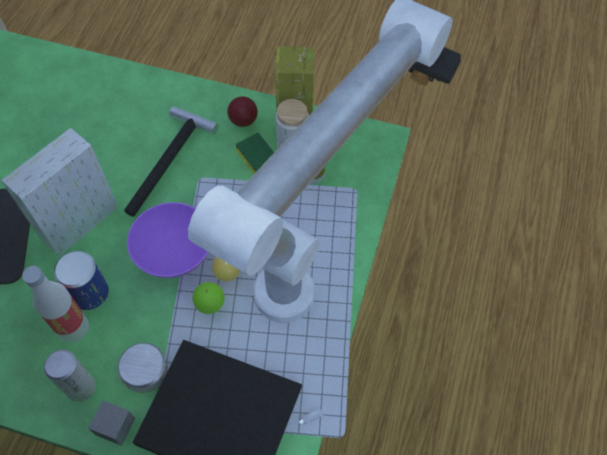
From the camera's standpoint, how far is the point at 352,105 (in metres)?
1.056

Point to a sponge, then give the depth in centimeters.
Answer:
(254,152), 149.0 centimeters

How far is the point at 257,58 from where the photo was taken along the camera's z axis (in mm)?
2801

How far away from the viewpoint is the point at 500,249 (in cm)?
237.9

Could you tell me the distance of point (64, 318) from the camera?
1.219m

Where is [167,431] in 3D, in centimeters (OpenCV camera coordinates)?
(-23.3, 35.0, 119.9)

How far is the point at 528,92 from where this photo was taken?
272.0 cm

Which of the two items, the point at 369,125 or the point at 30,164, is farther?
the point at 369,125

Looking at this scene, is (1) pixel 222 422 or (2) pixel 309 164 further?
(1) pixel 222 422

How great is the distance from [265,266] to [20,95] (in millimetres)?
815

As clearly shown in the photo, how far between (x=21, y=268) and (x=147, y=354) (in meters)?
0.331

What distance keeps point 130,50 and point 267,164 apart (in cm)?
204.9

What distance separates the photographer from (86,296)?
4.204 feet

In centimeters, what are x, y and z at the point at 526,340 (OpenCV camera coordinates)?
(70.6, 35.7, 221.9)

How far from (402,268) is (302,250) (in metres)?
1.260

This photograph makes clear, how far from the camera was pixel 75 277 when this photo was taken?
4.098 ft

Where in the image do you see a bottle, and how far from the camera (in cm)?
(56, 305), 118.0 cm

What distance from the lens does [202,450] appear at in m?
1.184

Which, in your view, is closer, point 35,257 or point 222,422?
point 222,422
